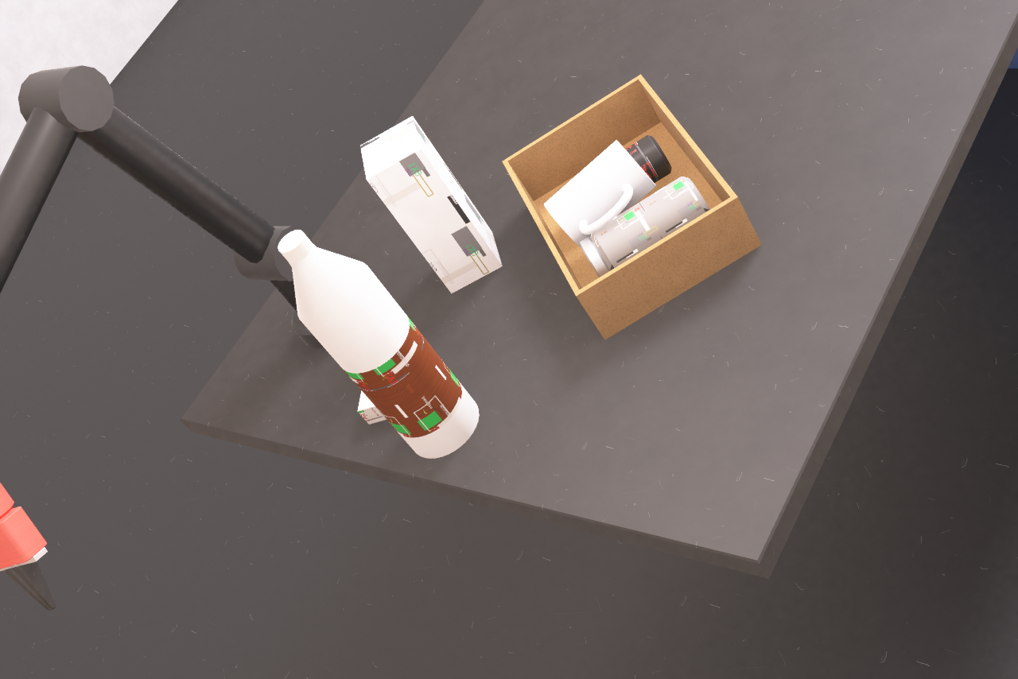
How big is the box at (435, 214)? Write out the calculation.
Real span: about 21.5 cm
Endpoints: (380, 134), (479, 278)
Span in pixels = sqrt((479 - 380)^2 + (278 - 134)^2) = 175 px
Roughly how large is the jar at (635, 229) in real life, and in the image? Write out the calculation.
Real span: about 14.1 cm
Endpoints: (588, 259), (698, 191)
Span in pixels = sqrt((698 - 588)^2 + (259 - 191)^2) = 129 px
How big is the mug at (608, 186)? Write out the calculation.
Real span: about 11.1 cm
Endpoints: (561, 228), (636, 162)
Span in pixels = sqrt((636 - 561)^2 + (228 - 162)^2) = 100 px
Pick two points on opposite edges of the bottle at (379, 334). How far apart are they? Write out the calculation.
Real span: about 8.6 cm
Endpoints: (342, 367), (405, 313)
Span in pixels = sqrt((405 - 342)^2 + (367 - 313)^2) = 83 px
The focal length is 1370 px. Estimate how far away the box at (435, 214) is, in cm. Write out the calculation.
Depth = focal length * real span / span in pixels = 1370 * 21.5 / 175 = 168.3 cm
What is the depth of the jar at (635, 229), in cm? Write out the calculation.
Depth = focal length * real span / span in pixels = 1370 * 14.1 / 129 = 149.7 cm
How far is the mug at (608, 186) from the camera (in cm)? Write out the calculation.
Depth = focal length * real span / span in pixels = 1370 * 11.1 / 100 = 152.1 cm
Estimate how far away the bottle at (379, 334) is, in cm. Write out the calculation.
Depth = focal length * real span / span in pixels = 1370 * 8.6 / 83 = 142.0 cm
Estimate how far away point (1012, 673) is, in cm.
187.7
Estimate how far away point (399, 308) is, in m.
1.42
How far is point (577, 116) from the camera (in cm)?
167.6
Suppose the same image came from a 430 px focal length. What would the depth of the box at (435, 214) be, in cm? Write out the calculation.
Depth = focal length * real span / span in pixels = 430 * 21.5 / 175 = 52.8 cm
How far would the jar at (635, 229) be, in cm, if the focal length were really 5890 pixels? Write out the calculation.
Depth = focal length * real span / span in pixels = 5890 * 14.1 / 129 = 643.8 cm
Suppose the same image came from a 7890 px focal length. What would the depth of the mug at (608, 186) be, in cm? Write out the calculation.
Depth = focal length * real span / span in pixels = 7890 * 11.1 / 100 = 875.8 cm
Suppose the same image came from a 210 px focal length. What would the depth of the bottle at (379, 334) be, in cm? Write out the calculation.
Depth = focal length * real span / span in pixels = 210 * 8.6 / 83 = 21.8 cm
